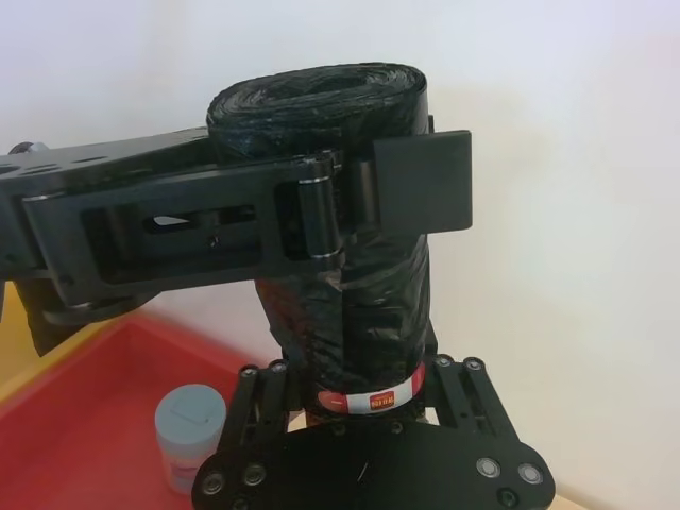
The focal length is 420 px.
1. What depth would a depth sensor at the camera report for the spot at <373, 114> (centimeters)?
8.6cm
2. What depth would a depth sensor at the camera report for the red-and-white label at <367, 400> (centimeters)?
13.3cm
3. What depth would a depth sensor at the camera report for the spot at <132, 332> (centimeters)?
38.8cm
